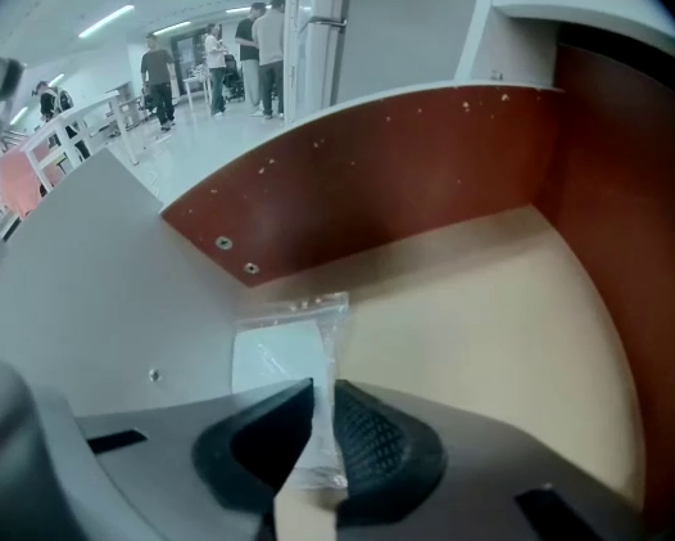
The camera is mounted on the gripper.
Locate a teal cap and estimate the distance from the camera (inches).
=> This image doesn't seem to have a teal cap in it.
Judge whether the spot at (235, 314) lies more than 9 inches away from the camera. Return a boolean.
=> false
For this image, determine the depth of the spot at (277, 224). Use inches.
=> about 4.8 inches
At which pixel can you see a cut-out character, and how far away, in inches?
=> I can't answer that: there isn't a cut-out character in the photo.
